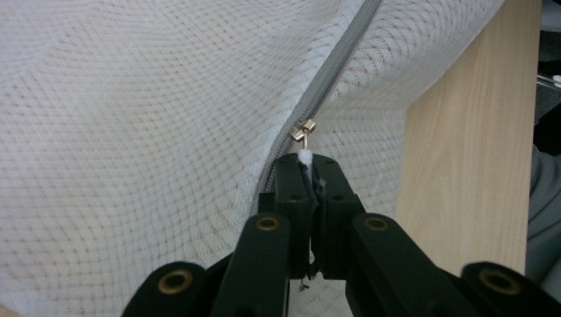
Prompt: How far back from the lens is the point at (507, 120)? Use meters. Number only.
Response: 0.222

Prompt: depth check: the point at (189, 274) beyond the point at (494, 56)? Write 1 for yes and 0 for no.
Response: 0

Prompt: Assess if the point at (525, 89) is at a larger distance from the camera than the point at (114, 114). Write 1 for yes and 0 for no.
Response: 1

